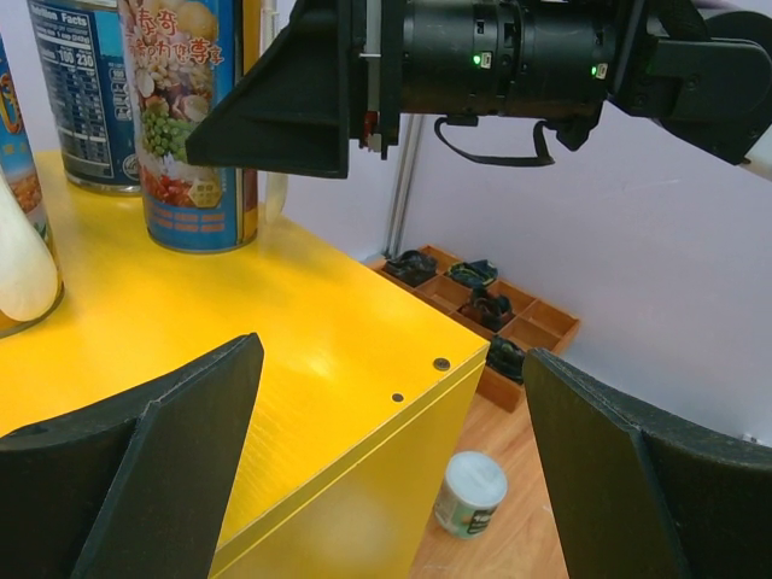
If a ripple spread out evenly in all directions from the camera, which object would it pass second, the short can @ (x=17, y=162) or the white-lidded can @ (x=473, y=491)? the white-lidded can
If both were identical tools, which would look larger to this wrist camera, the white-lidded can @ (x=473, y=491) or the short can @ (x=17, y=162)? the short can
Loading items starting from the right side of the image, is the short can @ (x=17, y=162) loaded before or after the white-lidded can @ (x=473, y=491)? after
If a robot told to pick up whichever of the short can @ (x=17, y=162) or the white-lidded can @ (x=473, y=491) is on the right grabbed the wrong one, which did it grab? the short can
